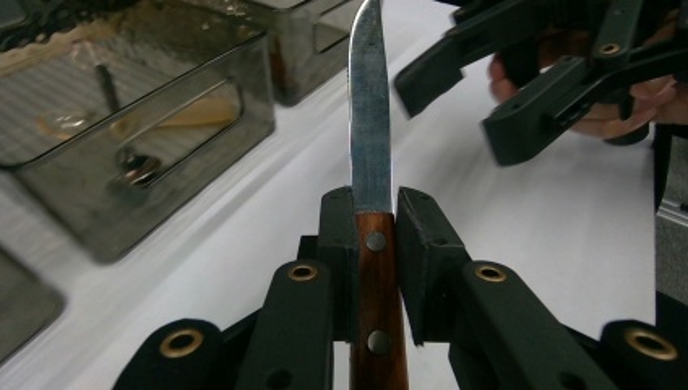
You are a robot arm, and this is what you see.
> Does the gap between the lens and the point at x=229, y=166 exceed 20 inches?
Nope.
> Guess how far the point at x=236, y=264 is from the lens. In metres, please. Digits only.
0.199
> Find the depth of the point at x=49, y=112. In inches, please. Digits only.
10.9
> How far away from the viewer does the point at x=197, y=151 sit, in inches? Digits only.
8.3
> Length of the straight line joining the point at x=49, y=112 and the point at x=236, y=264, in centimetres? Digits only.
21.6
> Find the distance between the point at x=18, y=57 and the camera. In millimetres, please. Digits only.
316
